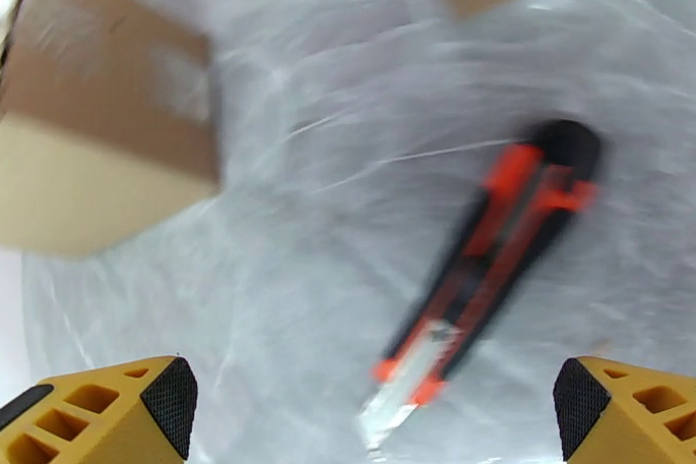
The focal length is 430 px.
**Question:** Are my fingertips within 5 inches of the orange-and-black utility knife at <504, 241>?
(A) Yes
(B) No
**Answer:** A

